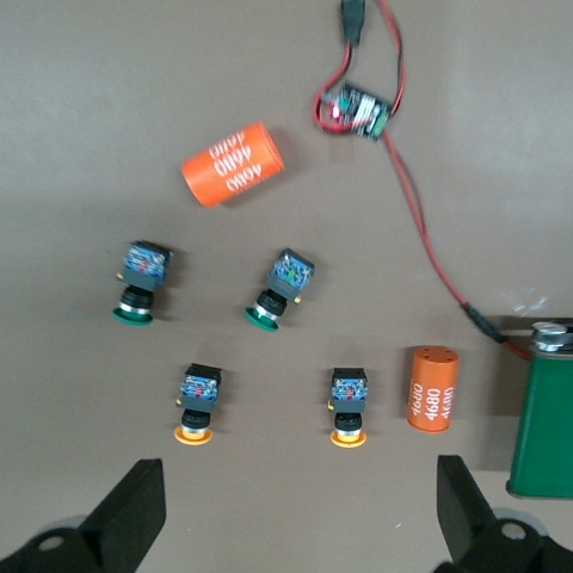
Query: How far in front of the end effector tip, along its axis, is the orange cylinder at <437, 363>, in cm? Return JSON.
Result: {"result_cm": 29}
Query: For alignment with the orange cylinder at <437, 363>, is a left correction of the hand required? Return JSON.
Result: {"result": false}
